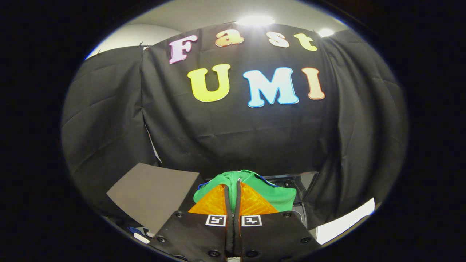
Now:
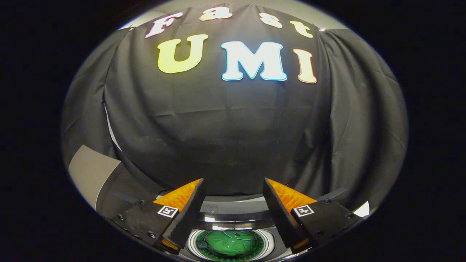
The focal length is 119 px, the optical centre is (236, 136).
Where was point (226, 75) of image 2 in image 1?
[251, 103]
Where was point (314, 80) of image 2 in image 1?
[322, 95]
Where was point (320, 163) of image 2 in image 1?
[333, 167]
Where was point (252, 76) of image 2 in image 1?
[271, 102]
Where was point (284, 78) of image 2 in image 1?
[297, 100]
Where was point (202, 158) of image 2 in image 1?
[237, 168]
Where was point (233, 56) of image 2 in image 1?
[254, 85]
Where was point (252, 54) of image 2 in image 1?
[269, 82]
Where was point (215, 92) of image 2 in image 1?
[244, 117]
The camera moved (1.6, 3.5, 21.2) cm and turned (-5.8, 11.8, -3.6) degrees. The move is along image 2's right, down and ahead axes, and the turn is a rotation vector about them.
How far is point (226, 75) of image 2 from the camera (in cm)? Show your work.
Match in image 1: (251, 103)
Lens distortion: too large to triangulate
Depth by eye ≈ 56.9 cm
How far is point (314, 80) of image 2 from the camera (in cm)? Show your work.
Match in image 1: (322, 95)
Lens distortion: too large to triangulate
Depth by eye ≈ 62.6 cm
